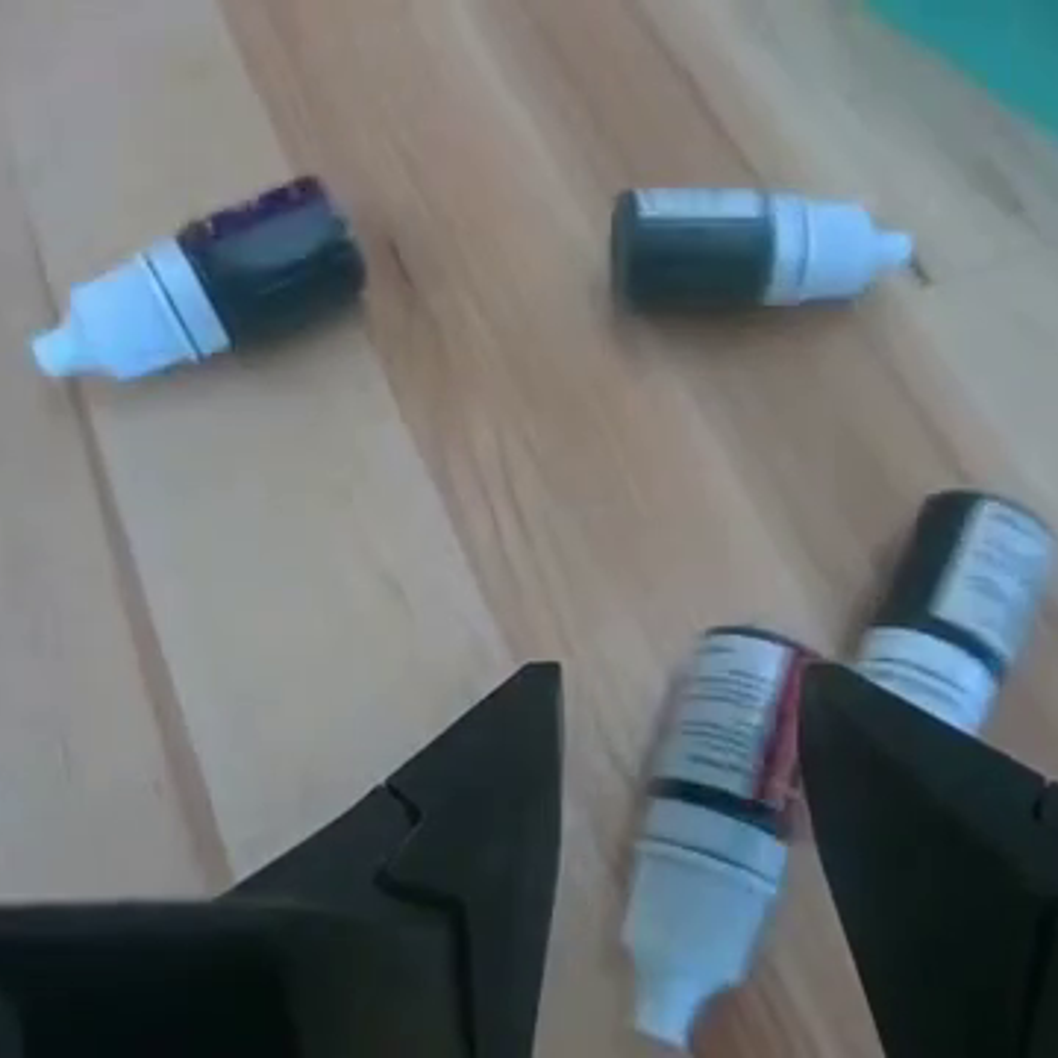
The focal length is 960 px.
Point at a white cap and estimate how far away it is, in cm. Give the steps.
Pixel: (839, 251)
Endpoints: (837, 299), (843, 205)
Apparent span = sqrt((843 - 837)^2 + (299 - 205)^2) = 94 px
Physical span: about 1.5 cm
Depth = focal length * physical span / apparent span = 960 * 1.5 / 94 = 15.3 cm
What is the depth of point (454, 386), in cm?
15.2
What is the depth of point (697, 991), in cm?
10.8
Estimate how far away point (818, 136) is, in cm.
18.1
